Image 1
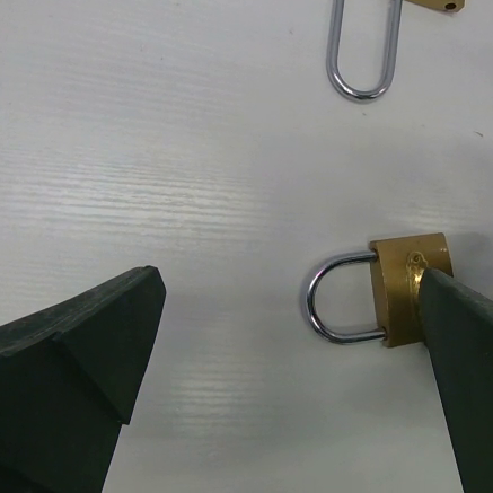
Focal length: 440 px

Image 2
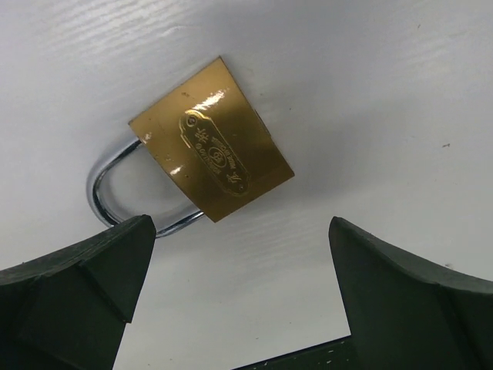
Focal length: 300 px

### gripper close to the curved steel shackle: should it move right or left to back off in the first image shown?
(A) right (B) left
B

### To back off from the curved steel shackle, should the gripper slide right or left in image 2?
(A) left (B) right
B

